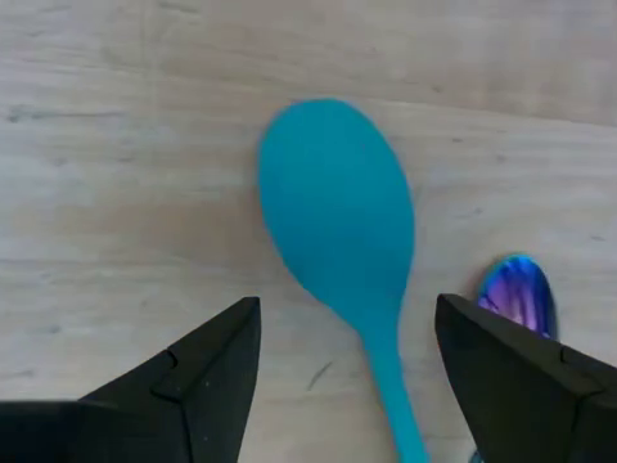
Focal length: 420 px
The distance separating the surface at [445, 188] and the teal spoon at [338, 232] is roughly 0.033 m.
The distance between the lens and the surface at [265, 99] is 0.099 m.
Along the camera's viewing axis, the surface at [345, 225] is 0.110 m out.
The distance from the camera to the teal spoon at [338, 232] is 0.111 m.
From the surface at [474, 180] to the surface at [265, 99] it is 0.063 m.
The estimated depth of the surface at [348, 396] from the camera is 0.139 m.
